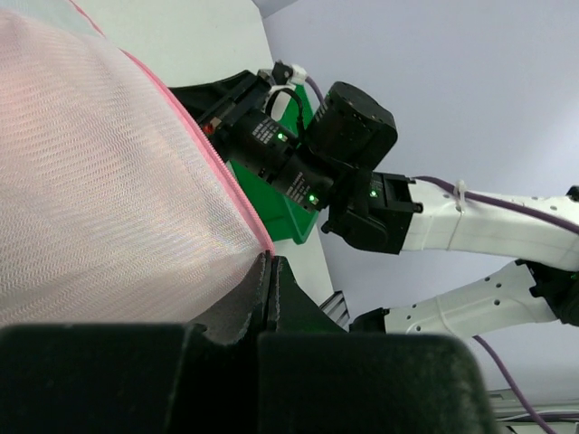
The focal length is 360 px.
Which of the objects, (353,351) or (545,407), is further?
(545,407)

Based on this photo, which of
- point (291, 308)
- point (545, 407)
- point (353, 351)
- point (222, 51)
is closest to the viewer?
point (353, 351)

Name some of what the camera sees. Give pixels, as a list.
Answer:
- mesh [99,181]

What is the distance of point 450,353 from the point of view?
3.2cm

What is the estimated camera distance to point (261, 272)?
0.12 metres

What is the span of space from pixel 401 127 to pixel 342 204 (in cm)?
52.3

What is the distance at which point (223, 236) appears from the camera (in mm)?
158

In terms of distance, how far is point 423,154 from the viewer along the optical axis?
0.77 metres

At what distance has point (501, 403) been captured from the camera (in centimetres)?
70.1

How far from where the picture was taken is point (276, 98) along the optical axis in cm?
38.6

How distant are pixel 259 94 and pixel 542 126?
62.9cm

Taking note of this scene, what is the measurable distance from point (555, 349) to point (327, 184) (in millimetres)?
702

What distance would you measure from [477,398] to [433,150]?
80.3 centimetres

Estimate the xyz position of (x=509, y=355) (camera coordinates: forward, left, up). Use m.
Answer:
(0.743, -0.470, -0.290)

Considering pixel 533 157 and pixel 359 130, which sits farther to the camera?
pixel 533 157

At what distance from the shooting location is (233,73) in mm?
605

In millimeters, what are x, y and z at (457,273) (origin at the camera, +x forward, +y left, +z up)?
(750, -360, -115)

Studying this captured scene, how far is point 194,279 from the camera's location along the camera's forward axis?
0.506ft
